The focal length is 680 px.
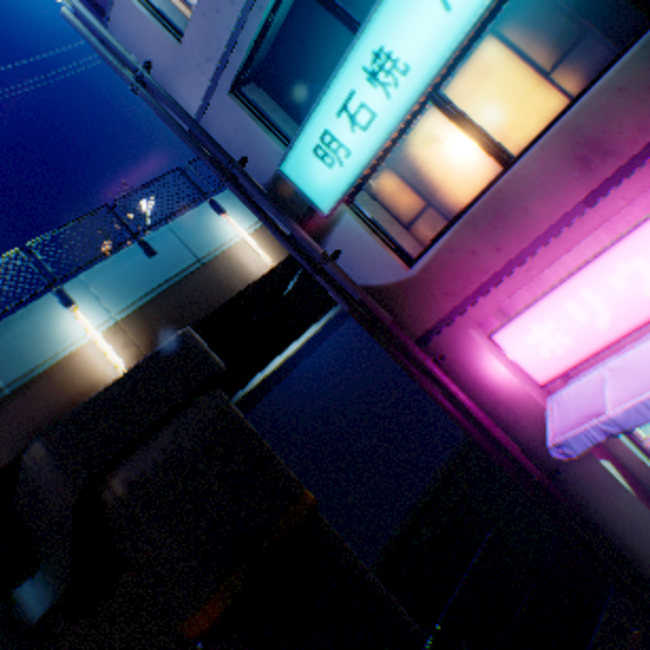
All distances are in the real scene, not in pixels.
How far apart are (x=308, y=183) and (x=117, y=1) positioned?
18.1 ft

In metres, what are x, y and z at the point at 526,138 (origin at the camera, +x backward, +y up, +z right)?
(-10.03, 2.77, 2.92)

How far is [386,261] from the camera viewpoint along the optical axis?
39.5 feet

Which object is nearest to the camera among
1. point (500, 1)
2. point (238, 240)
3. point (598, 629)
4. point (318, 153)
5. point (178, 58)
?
point (500, 1)

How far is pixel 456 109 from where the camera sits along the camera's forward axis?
10.4 m

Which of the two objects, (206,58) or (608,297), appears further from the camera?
(206,58)

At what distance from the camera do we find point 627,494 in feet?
38.7

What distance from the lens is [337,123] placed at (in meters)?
10.9

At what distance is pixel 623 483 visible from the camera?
1177cm

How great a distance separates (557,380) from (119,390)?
8.03 metres

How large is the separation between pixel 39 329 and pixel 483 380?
902cm

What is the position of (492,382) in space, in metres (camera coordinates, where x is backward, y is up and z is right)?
(-12.15, -0.85, 2.73)

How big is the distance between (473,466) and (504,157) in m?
24.1

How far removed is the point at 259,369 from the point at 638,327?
42.2 feet

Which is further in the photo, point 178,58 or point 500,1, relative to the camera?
point 178,58

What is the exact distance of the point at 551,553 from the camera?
14986mm

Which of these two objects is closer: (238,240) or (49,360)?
(49,360)

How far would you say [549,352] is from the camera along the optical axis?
1125 centimetres

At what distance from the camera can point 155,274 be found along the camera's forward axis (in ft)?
53.0

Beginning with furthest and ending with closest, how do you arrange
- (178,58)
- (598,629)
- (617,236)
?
(598,629)
(178,58)
(617,236)

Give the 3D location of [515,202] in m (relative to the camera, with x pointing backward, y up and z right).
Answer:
(-10.00, 1.82, 2.71)

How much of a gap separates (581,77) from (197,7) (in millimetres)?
6554

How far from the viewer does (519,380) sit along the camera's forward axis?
11850mm
